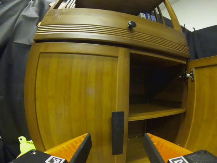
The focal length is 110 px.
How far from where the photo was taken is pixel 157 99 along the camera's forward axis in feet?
1.89

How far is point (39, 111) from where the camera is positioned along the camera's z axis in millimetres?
228

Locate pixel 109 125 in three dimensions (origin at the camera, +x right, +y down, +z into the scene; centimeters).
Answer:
(0.1, 13.4, 27.1)

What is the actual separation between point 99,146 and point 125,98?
0.18 m

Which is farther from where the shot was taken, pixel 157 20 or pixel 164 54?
pixel 157 20

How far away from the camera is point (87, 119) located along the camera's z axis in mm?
260

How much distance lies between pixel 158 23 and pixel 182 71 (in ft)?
0.83

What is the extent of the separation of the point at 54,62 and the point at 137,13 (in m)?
0.76

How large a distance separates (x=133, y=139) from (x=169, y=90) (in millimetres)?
452

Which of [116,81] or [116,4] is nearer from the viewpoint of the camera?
[116,81]

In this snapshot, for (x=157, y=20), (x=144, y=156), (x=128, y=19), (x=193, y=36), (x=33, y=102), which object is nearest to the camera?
(x=33, y=102)

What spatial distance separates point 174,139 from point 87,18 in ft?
2.20

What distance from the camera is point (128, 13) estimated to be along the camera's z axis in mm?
680

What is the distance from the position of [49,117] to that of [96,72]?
0.18 meters

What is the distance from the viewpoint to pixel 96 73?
274mm

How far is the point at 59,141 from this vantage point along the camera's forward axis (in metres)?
0.23

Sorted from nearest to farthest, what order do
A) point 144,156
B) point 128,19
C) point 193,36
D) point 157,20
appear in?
point 128,19, point 144,156, point 157,20, point 193,36

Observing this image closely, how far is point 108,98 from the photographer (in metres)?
0.28

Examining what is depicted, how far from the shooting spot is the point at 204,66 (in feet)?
0.90

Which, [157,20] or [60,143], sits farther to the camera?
[157,20]

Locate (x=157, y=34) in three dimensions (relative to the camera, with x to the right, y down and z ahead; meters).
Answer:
(0.171, -0.193, 0.328)

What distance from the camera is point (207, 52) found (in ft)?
2.58

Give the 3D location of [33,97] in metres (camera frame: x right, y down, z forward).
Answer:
(-0.189, 0.041, 0.226)
